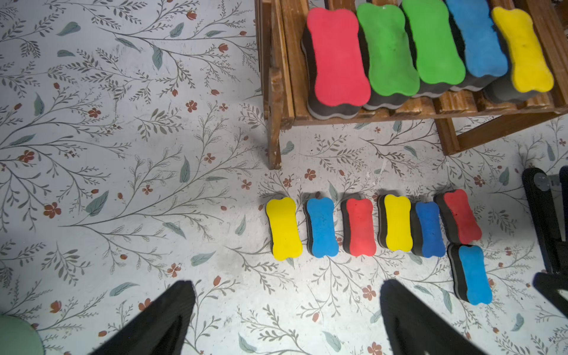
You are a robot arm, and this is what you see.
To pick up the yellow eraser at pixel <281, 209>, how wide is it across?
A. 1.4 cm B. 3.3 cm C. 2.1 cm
B
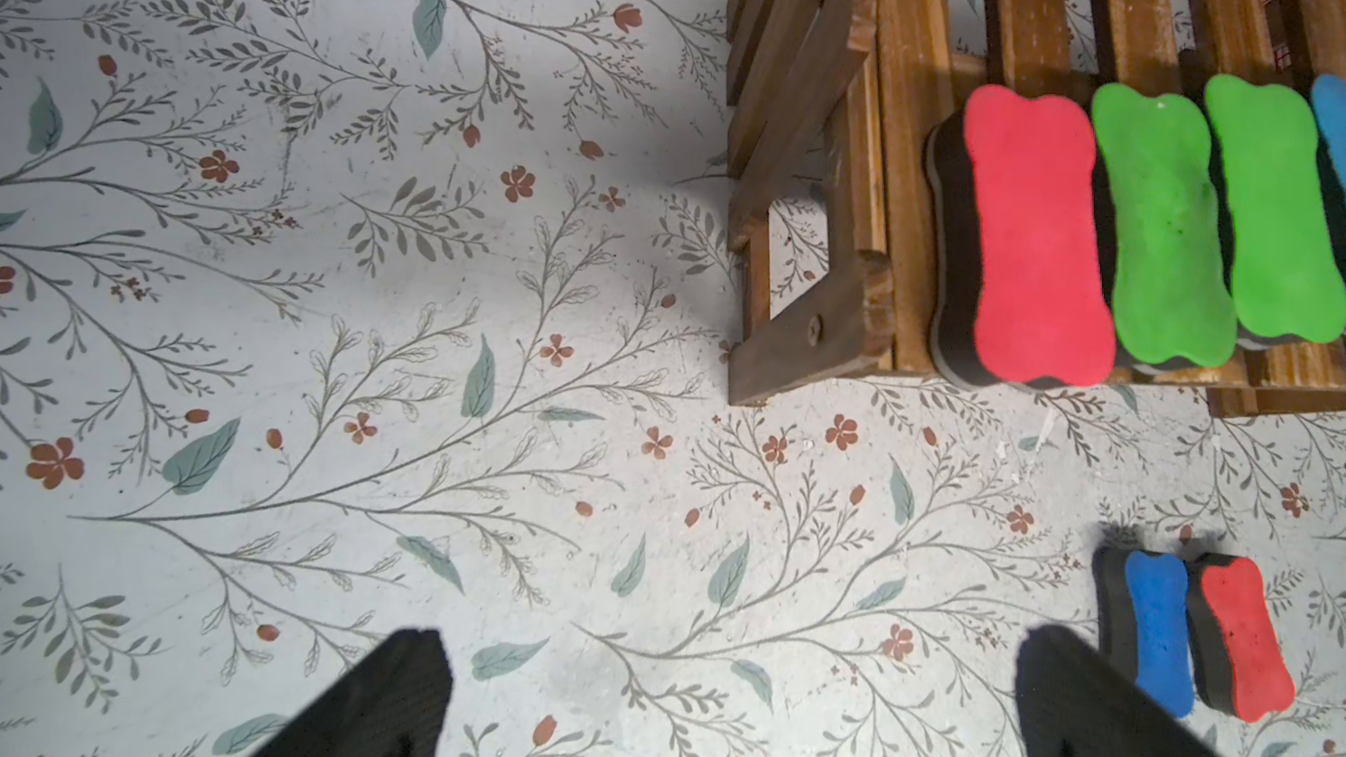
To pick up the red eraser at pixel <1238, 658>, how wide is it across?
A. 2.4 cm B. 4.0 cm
B
